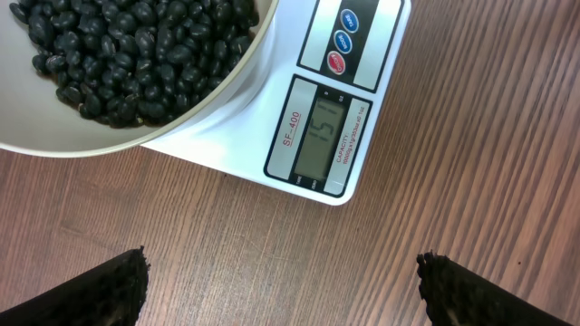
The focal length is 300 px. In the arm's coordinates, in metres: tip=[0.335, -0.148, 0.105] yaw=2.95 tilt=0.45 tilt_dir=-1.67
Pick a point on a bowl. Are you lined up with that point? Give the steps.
Bowl: pixel (45, 130)
Going straight down, the gripper lands at: (296, 210)
Error right in the image ≈ -0.114 m
Error up in the image ≈ 0.049 m
Image right, in the arm's axes = (cos(yaw), sin(yaw)) = (cos(2.95), sin(2.95)) = (-0.982, 0.190)
Image up, in the arm's axes = (-sin(yaw), cos(yaw)) = (-0.190, -0.982)
Move = error right · image right + error up · image up = -0.114 · (-0.982, 0.190) + 0.049 · (-0.190, -0.982) = (0.103, -0.070) m
Goal = tip + move = (0.335, -0.148) + (0.103, -0.070) = (0.438, -0.218) m
Length of the move = √(0.103² + (-0.070)²) = 0.125 m
Lined up (within 0.02 m)? 0.125 ≥ 0.02, so no
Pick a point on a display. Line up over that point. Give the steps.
Display: pixel (319, 145)
Going straight down, the gripper lands at: (296, 210)
Error right in the image ≈ 0.015 m
Error up in the image ≈ 0.046 m
Image right, in the arm's axes = (cos(yaw), sin(yaw)) = (cos(2.95), sin(2.95)) = (-0.982, 0.190)
Image up, in the arm's axes = (-sin(yaw), cos(yaw)) = (-0.190, -0.982)
Move = error right · image right + error up · image up = 0.015 · (-0.982, 0.190) + 0.046 · (-0.190, -0.982) = (-0.023, -0.042) m
Goal = tip + move = (0.335, -0.148) + (-0.023, -0.042) = (0.312, -0.190) m
Length of the move = √((-0.023)² + (-0.042)²) = 0.048 m
Already lined up (within 0.02 m)? 0.048 ≥ 0.02, so no
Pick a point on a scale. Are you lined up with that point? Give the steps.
Scale: pixel (285, 139)
Going straight down, the gripper lands at: (296, 210)
Error right in the image ≈ -0.008 m
Error up in the image ≈ 0.049 m
Image right, in the arm's axes = (cos(yaw), sin(yaw)) = (cos(2.95), sin(2.95)) = (-0.982, 0.190)
Image up, in the arm's axes = (-sin(yaw), cos(yaw)) = (-0.190, -0.982)
Move = error right · image right + error up · image up = -0.008 · (-0.982, 0.190) + 0.049 · (-0.190, -0.982) = (-0.001, -0.050) m
Goal = tip + move = (0.335, -0.148) + (-0.001, -0.050) = (0.334, -0.198) m
Length of the move = √((-0.001)² + (-0.050)²) = 0.050 m
Lined up (within 0.02 m)? 0.050 ≥ 0.02, so no
